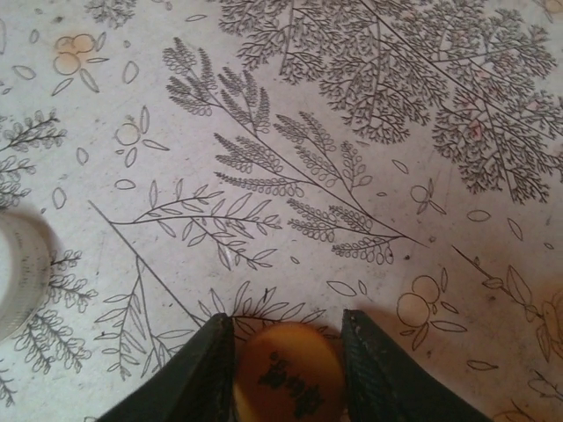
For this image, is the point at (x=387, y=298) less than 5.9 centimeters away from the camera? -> No
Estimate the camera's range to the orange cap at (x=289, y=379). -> 8.7 centimeters
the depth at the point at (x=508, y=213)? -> 11.0 centimeters
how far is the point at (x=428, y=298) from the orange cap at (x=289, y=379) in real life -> 4.8 centimeters
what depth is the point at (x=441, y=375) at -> 9.7 centimeters
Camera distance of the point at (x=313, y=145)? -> 11.4 centimeters
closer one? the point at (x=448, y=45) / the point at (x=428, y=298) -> The point at (x=428, y=298)
